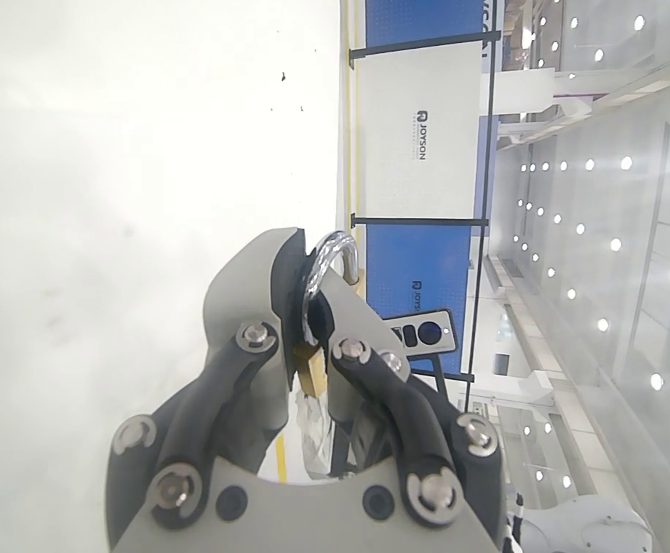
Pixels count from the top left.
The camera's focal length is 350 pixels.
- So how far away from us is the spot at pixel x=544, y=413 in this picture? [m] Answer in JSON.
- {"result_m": 5.54}
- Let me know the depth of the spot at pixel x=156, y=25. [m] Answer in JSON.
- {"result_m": 0.23}
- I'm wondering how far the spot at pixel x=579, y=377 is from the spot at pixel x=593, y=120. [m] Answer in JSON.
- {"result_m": 3.85}
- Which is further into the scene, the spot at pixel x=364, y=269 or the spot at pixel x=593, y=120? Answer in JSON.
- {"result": "spot at pixel x=593, y=120"}
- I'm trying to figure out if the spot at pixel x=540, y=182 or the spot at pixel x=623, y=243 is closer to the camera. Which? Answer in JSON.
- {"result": "spot at pixel x=623, y=243"}
